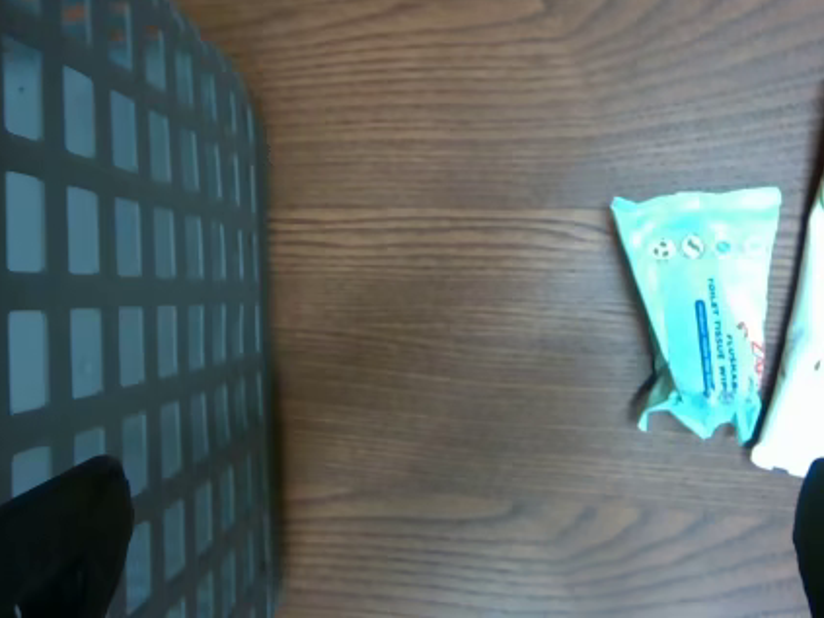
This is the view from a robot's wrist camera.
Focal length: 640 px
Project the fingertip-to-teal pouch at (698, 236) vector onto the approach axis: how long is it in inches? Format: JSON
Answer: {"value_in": 9}
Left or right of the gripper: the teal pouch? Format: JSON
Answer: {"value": "right"}
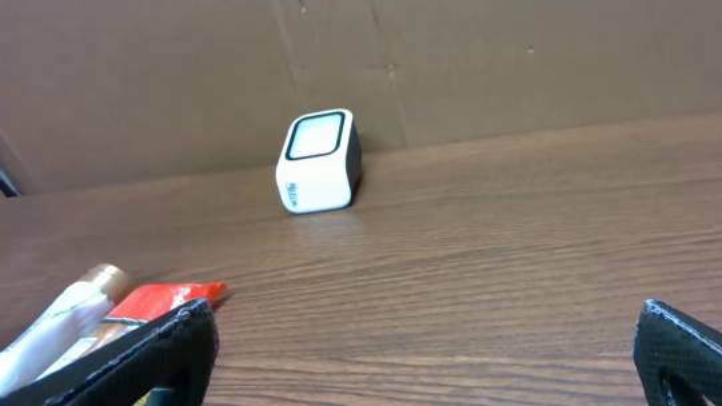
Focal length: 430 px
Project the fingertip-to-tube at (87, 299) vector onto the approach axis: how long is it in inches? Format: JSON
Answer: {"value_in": 9}
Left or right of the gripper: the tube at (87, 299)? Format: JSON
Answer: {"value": "left"}
